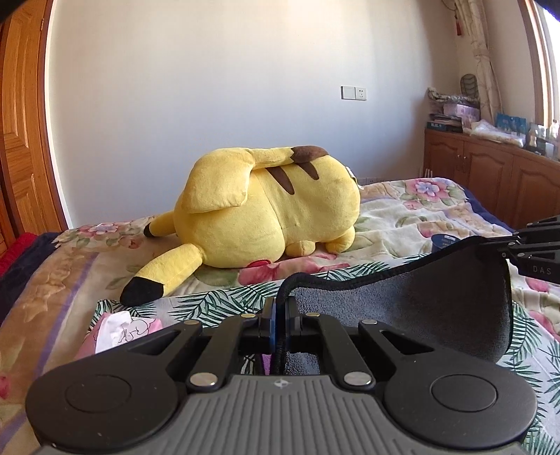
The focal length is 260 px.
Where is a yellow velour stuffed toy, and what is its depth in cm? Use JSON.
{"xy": [269, 210], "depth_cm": 48.1}
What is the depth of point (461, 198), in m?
0.771
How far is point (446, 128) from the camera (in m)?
1.334
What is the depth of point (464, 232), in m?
0.582
